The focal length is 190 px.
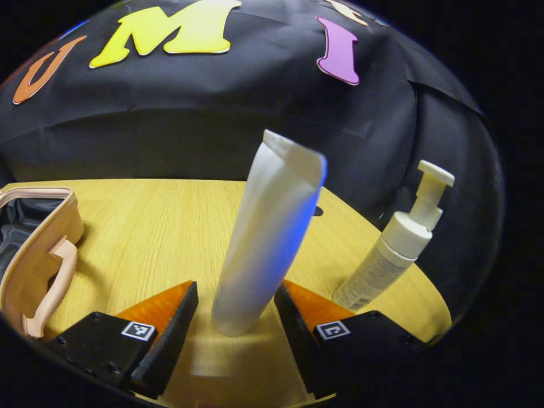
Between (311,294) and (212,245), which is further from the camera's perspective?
(212,245)

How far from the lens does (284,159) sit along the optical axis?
0.07m

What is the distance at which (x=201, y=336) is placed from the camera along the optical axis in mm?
105

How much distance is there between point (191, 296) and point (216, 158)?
32.9 cm

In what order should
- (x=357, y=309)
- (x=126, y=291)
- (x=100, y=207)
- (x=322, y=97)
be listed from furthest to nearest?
(x=322, y=97), (x=100, y=207), (x=357, y=309), (x=126, y=291)

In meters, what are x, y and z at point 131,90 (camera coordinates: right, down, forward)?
(-0.264, -0.265, 0.209)

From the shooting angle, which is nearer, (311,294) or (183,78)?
(311,294)

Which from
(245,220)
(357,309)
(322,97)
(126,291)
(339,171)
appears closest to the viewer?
(245,220)

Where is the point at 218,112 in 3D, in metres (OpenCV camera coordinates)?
(-0.099, -0.212, 0.312)

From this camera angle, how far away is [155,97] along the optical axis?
0.793 feet

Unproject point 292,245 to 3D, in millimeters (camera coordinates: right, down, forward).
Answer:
(10, 20, 77)

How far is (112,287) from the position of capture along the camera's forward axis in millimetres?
111

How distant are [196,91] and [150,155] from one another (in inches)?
7.16

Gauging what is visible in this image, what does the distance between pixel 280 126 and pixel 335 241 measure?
293mm

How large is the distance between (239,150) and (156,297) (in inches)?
13.86

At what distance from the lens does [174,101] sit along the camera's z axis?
26.3 centimetres

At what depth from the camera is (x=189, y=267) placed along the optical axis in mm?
172

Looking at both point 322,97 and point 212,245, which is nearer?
point 212,245

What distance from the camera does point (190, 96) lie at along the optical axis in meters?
0.27

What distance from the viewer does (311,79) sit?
1.081 ft

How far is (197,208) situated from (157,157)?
0.17 metres

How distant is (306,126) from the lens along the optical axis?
1.299 feet

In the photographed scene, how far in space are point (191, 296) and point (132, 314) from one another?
2.00 inches
